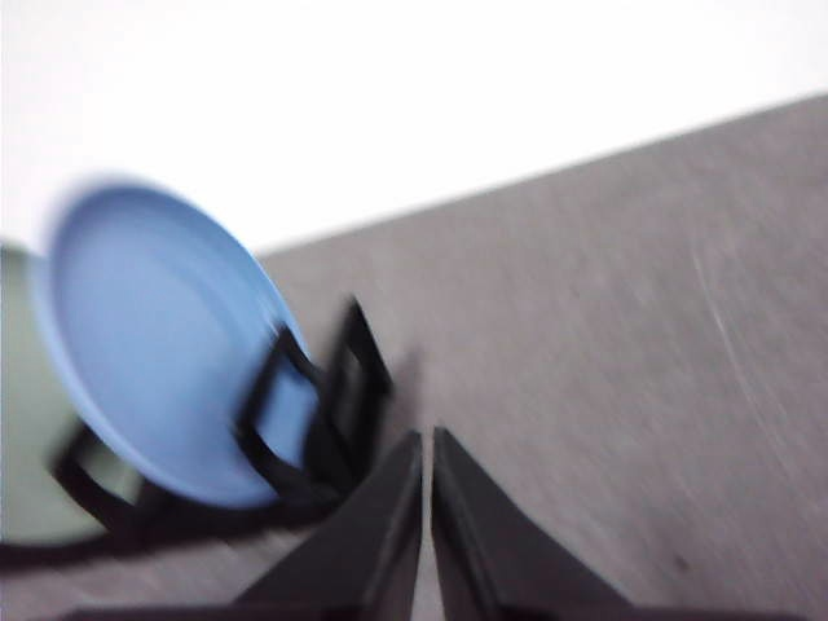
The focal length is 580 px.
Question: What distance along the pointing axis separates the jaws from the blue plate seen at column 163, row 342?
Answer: roughly 213 millimeters

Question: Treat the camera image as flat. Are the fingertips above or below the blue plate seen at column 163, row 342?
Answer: below

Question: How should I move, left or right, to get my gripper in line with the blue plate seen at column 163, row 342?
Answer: left

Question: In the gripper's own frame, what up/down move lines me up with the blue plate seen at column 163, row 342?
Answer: 72 millimeters down

